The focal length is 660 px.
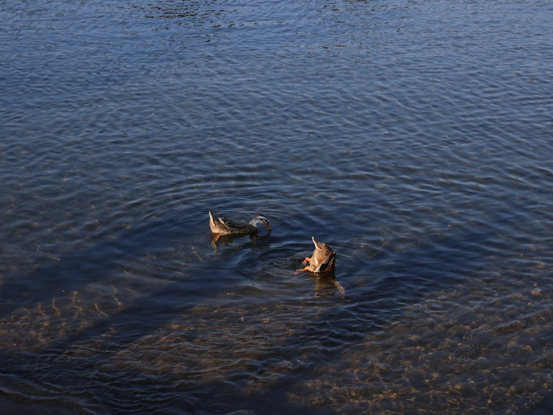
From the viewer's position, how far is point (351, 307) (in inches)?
527

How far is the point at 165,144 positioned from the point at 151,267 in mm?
7125

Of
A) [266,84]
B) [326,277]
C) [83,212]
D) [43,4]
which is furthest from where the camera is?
[43,4]

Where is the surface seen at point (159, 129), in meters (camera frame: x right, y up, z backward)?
(-3.89, 2.61, -22.11)

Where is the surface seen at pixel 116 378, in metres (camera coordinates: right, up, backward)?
(-2.71, -2.89, -11.25)

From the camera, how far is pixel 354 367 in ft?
38.0

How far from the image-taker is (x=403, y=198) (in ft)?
58.5

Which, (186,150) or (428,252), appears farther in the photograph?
(186,150)

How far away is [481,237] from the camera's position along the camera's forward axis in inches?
626

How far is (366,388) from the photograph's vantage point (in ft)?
36.4

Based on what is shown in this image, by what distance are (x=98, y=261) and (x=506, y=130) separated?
13718 millimetres

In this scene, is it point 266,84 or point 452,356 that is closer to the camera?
point 452,356

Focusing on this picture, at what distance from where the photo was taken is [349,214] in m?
17.1

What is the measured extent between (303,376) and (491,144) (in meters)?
12.3

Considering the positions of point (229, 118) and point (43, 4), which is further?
point (43, 4)

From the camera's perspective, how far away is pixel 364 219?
55.2ft

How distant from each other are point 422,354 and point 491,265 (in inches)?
151

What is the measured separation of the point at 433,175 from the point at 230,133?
6.81 meters

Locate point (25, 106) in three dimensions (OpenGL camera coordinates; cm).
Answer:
(-891, 358, -2368)

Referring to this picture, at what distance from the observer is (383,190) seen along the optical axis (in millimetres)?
18276

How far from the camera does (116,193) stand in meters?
18.1

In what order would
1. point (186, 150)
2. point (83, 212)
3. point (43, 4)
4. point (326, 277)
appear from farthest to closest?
point (43, 4)
point (186, 150)
point (83, 212)
point (326, 277)

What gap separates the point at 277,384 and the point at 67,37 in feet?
82.0
